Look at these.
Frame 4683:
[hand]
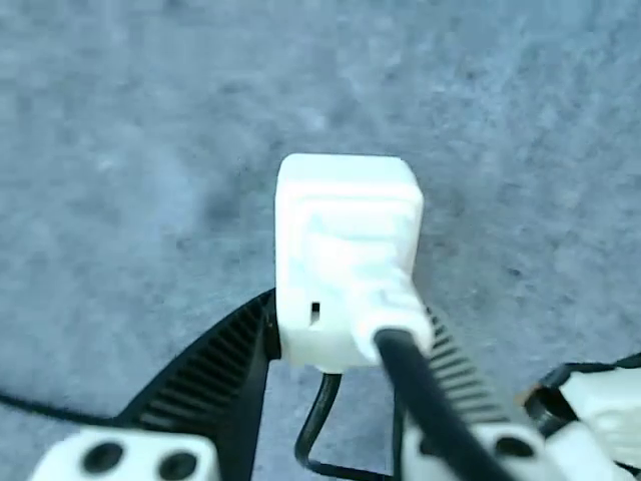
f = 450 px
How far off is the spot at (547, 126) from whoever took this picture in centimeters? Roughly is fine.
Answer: 13 centimetres
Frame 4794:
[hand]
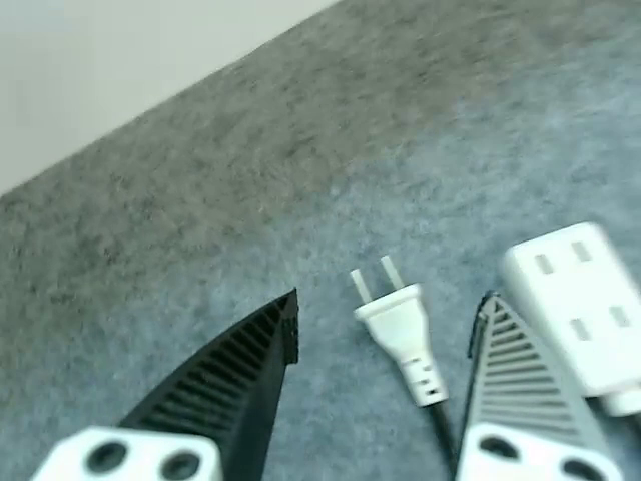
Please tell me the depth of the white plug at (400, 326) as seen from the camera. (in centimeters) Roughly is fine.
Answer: 16 centimetres
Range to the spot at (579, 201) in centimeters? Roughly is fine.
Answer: 17 centimetres
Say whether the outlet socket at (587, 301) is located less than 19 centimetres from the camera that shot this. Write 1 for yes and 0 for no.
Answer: 1
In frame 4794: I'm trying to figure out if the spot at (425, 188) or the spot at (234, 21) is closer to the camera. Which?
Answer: The spot at (425, 188)
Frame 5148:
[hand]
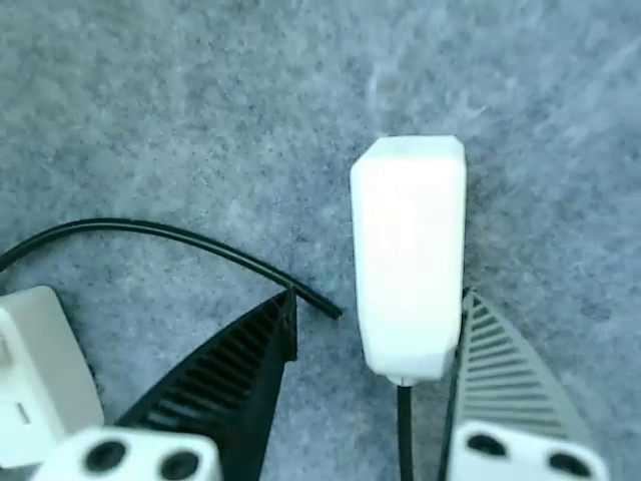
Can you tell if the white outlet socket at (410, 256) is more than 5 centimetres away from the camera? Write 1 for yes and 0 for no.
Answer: 1
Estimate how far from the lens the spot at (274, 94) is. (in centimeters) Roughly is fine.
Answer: 11 centimetres
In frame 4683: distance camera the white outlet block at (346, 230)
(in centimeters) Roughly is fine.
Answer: 10 centimetres
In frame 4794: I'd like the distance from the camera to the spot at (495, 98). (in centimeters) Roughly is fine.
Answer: 19 centimetres
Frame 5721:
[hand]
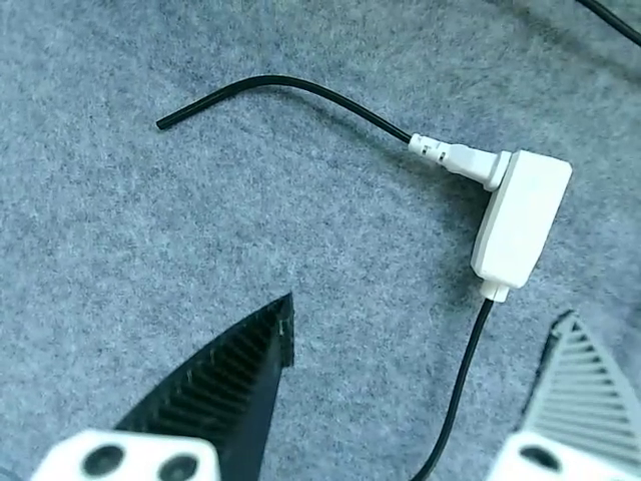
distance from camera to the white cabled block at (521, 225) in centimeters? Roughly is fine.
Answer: 16 centimetres
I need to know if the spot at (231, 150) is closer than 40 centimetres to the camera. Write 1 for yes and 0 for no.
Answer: 1
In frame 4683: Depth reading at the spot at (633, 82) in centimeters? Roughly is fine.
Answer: 12 centimetres
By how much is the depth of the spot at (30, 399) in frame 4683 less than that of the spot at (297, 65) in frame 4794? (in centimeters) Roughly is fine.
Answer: 5 centimetres
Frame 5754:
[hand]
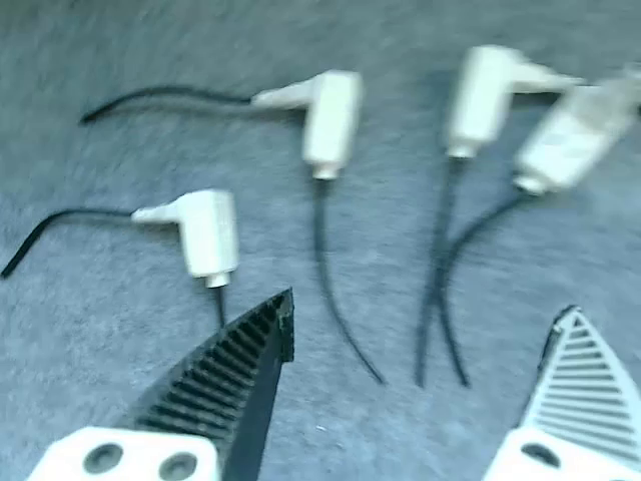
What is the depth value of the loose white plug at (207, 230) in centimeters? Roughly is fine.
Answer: 26 centimetres
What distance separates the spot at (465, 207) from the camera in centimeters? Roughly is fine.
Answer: 26 centimetres
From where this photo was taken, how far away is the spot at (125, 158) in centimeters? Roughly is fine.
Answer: 30 centimetres
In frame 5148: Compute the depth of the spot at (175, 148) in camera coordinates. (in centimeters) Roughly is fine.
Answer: 12 centimetres
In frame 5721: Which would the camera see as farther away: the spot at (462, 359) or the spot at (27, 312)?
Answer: The spot at (27, 312)
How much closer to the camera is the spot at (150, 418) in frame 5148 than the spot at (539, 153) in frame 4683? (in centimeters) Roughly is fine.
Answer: 5 centimetres
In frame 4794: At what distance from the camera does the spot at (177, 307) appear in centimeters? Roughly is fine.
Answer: 19 centimetres
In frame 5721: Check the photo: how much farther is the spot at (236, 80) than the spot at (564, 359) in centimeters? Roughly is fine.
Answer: 11 centimetres
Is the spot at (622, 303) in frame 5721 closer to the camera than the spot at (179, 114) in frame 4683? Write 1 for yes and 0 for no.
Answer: 0
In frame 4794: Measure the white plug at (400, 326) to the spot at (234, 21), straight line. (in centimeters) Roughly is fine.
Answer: 17 centimetres
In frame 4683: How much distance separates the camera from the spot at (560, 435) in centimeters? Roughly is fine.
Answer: 16 centimetres
